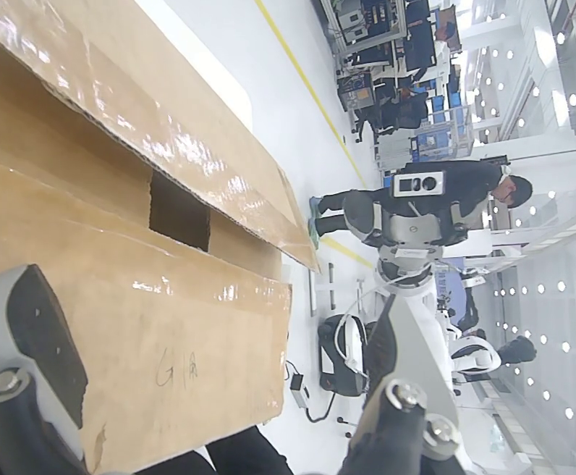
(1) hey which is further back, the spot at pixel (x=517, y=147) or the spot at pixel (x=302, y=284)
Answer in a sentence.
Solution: Seen from the camera, of the spot at pixel (x=517, y=147) and the spot at pixel (x=302, y=284) the further one is the spot at pixel (x=517, y=147).
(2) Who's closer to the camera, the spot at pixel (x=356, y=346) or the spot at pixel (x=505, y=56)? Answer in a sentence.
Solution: Depth-wise, of the spot at pixel (x=356, y=346) and the spot at pixel (x=505, y=56), the nearer is the spot at pixel (x=356, y=346).
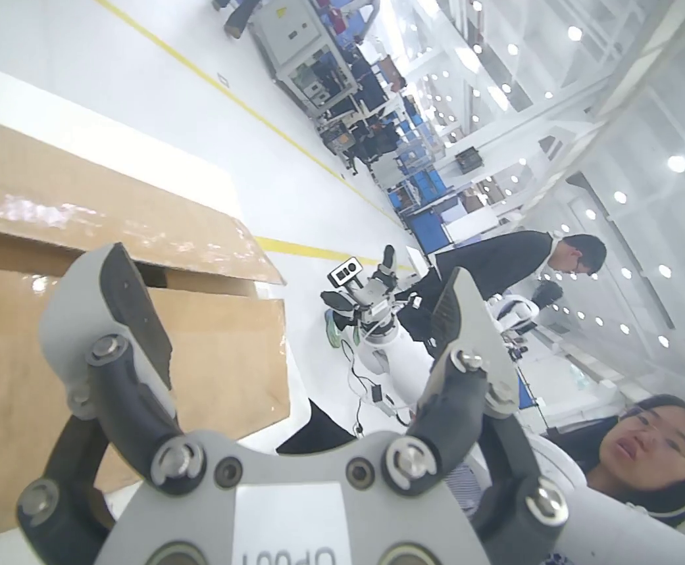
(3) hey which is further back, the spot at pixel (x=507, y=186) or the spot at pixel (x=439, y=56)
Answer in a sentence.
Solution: Seen from the camera, of the spot at pixel (x=507, y=186) and the spot at pixel (x=439, y=56) the further one is the spot at pixel (x=507, y=186).
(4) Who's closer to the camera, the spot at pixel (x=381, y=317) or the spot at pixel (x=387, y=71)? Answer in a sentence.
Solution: Depth-wise, of the spot at pixel (x=381, y=317) and the spot at pixel (x=387, y=71), the nearer is the spot at pixel (x=381, y=317).
